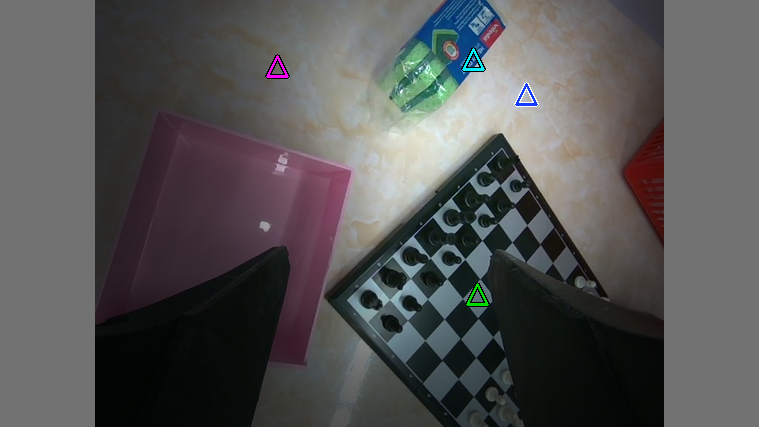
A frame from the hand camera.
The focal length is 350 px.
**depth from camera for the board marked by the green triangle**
approx. 39.8 cm

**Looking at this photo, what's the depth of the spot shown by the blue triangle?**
approx. 45.4 cm

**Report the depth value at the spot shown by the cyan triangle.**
approx. 33.5 cm

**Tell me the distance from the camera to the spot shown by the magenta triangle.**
approx. 33.9 cm

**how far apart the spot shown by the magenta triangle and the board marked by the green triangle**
approx. 32.3 cm

